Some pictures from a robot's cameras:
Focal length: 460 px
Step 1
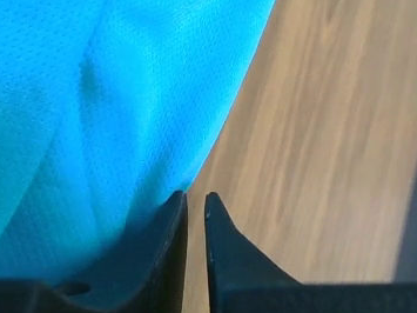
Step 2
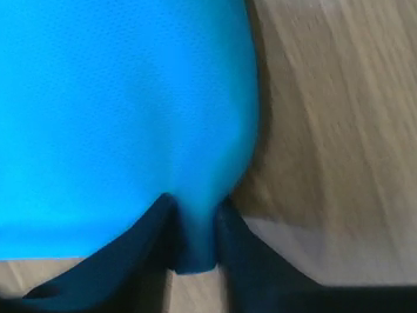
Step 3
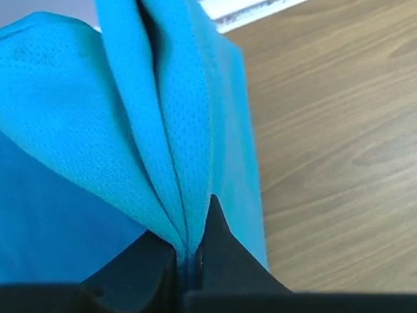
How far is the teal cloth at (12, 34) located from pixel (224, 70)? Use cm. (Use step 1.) about 7 cm
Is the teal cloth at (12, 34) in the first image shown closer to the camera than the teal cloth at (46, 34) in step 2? yes
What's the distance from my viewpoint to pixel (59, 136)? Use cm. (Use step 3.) about 10 cm
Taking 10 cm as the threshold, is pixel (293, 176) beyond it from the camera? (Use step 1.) yes
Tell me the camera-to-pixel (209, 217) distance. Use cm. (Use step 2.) about 14 cm
